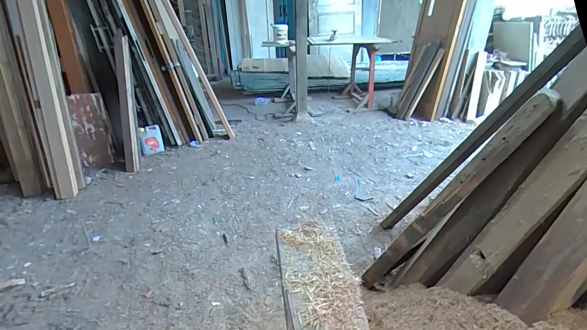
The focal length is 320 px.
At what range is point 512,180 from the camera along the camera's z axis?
1.033m

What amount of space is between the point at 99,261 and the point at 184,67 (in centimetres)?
163.9

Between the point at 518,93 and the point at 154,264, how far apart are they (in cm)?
203.8

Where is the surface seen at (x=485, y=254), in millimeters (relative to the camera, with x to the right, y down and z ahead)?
(629, 292, 1043)

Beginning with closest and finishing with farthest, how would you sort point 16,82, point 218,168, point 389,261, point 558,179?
point 558,179, point 389,261, point 16,82, point 218,168

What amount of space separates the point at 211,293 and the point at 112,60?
1811 mm

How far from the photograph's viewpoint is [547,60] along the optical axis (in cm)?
126.1

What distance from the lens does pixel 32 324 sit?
5.099ft

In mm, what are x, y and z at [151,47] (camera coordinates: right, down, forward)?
(-1042, -860, 2332)

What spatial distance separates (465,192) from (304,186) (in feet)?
5.205

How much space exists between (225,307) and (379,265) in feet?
2.666

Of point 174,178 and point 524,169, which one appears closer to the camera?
point 524,169

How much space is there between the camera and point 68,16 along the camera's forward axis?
207.8 centimetres

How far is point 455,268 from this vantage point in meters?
1.162

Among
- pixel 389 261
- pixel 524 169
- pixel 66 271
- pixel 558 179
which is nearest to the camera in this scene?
pixel 558 179

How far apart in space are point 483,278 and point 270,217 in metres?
1.482

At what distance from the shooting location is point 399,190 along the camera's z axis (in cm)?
259.7

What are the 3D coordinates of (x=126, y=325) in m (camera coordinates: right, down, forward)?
(-0.805, 0.772, 1.533)

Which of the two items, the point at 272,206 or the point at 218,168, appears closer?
the point at 272,206

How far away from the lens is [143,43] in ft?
7.472

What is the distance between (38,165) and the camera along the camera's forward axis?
7.497 feet

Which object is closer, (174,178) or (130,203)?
(130,203)

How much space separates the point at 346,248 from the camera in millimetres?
2018
